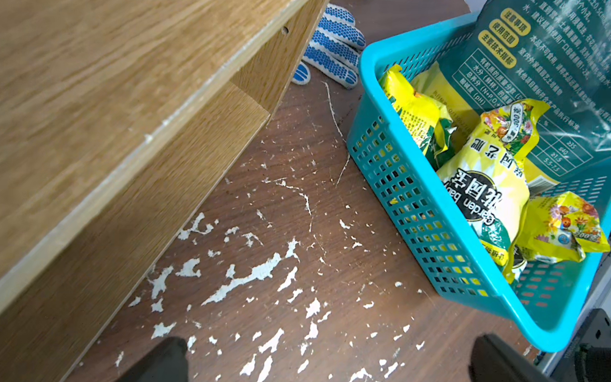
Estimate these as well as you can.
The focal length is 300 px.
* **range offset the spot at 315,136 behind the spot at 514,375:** 10 in.
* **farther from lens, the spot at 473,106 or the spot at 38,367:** The spot at 473,106.
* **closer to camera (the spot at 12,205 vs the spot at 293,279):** The spot at 12,205.
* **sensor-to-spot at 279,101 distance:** 11 in.
